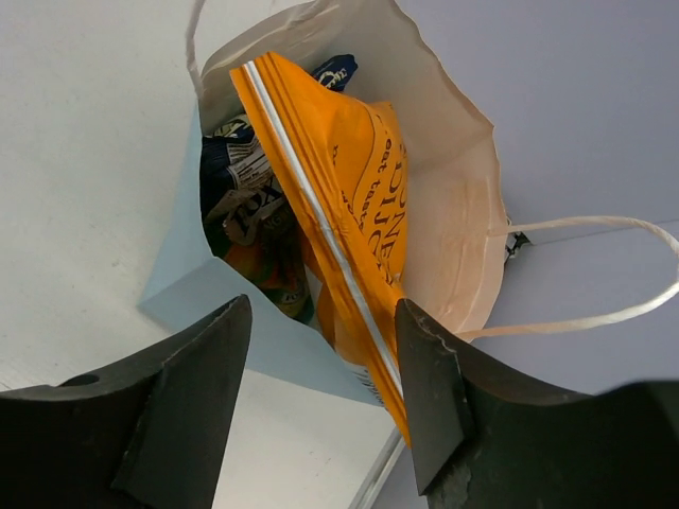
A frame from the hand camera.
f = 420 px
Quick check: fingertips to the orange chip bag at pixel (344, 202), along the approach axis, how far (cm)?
It's 2.0 cm.

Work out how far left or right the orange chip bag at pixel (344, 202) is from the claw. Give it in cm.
0.8 cm right to line up with the orange chip bag at pixel (344, 202).

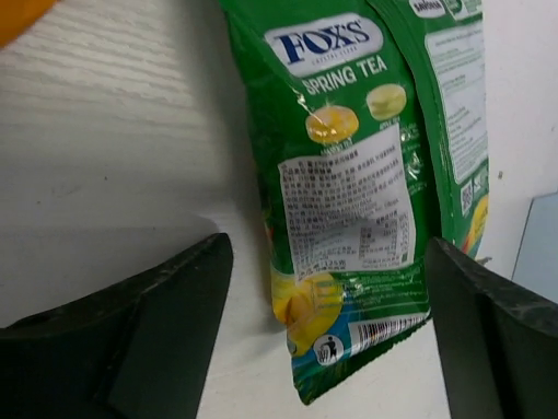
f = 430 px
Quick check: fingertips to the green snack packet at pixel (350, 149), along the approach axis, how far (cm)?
It's 1.6 cm.

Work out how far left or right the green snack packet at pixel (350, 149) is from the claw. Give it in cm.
0.8 cm right to line up with the green snack packet at pixel (350, 149).

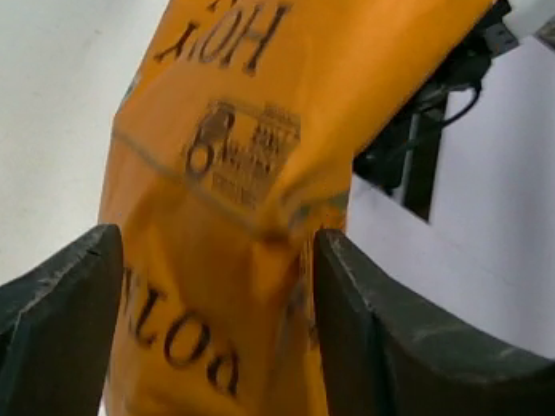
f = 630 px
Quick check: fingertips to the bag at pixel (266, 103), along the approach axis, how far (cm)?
It's 1.4 cm.

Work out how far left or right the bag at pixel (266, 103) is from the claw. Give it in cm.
1.1 cm right to line up with the bag at pixel (266, 103).

